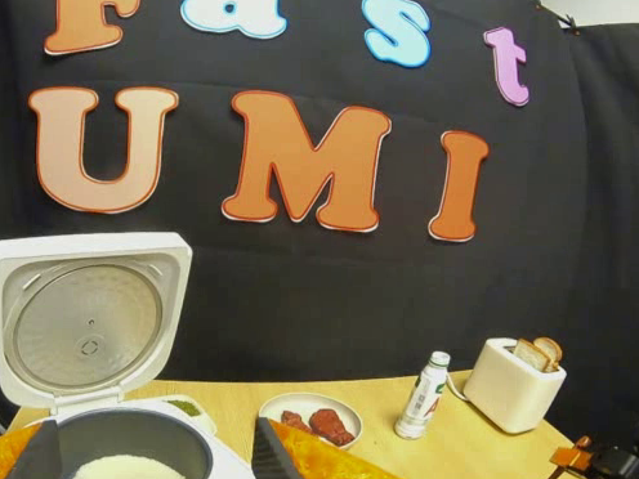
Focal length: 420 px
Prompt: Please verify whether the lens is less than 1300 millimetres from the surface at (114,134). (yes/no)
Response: yes

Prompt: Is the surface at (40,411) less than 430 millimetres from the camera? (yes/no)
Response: no

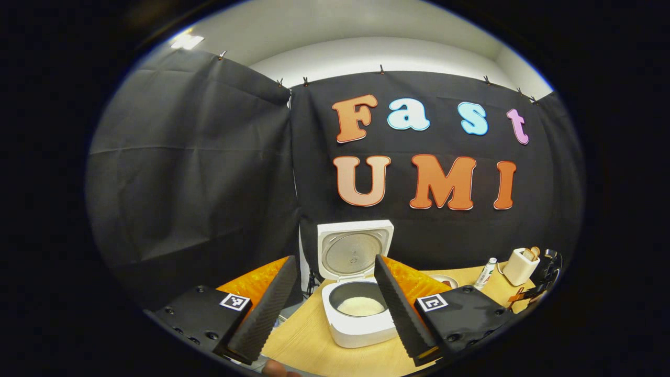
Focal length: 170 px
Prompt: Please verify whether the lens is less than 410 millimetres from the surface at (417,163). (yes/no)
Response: no

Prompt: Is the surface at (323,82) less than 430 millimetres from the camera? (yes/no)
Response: no

